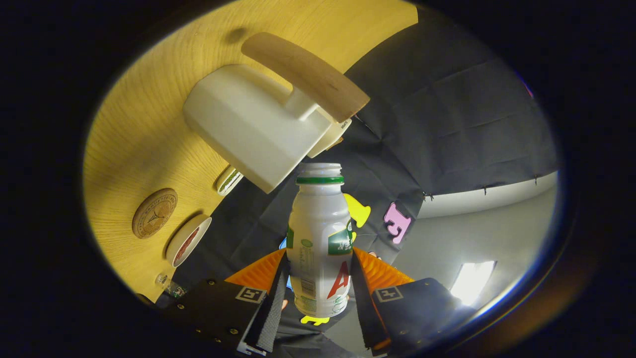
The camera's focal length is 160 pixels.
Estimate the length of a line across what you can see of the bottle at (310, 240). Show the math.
True size ≈ 4.9 cm
Edges: (286, 240), (352, 240)
Size in the image = 352 - 286 = 66 px
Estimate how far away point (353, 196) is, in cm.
109.0
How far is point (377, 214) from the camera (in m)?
1.19
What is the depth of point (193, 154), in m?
0.17
